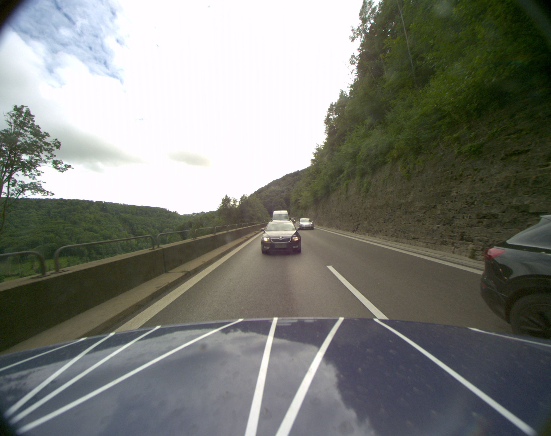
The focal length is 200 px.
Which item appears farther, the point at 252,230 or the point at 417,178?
the point at 252,230

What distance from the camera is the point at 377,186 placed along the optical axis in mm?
13715

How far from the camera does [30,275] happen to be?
274cm

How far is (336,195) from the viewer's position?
24511 millimetres

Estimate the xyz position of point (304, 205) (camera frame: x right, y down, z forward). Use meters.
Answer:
(7.56, -3.24, 49.85)

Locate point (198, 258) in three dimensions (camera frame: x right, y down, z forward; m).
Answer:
(-3.04, 1.61, 7.77)

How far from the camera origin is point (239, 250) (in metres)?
10.6

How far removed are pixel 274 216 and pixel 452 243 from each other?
69.0 feet

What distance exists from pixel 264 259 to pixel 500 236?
6.58m

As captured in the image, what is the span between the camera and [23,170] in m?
18.7

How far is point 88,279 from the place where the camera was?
11.0 feet

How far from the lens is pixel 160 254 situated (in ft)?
17.7

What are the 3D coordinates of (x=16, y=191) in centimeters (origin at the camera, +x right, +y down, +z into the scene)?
(-2268, -230, 1721)

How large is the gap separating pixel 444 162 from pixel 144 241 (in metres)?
11.2

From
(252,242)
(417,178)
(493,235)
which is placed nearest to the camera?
(493,235)

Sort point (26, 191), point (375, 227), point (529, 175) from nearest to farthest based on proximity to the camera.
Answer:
point (529, 175) < point (375, 227) < point (26, 191)

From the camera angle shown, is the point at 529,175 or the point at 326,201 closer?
the point at 529,175

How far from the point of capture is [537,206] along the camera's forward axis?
15.7 ft

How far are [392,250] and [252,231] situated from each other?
14958mm

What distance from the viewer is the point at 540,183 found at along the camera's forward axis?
15.9 feet

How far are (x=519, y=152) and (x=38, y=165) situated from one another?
34110 millimetres

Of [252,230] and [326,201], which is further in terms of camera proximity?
[326,201]

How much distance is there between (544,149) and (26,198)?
31.7m
